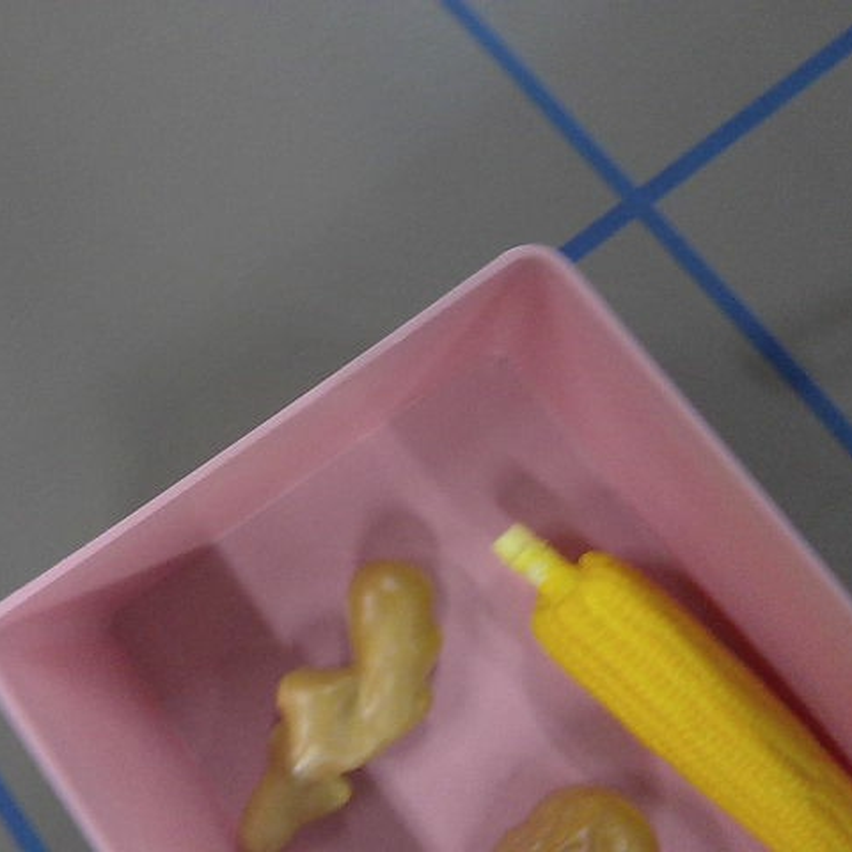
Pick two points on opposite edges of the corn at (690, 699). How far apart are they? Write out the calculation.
Physical size ≈ 4.8 cm
Edges: (646, 746), (731, 656)
Size in pixels = √((731 − 646)² + (746 − 656)²) = 124 px
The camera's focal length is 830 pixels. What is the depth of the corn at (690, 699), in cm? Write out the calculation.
Distance from the camera = focal length × physical size / size in pixels = 830 × 4.8 / 124 = 32.1 cm
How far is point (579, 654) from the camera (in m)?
0.32
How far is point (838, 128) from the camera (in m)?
0.39
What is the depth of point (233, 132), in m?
0.40
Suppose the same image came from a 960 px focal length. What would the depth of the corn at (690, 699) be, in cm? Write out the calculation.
Distance from the camera = focal length × physical size / size in pixels = 960 × 4.8 / 124 = 37.2 cm
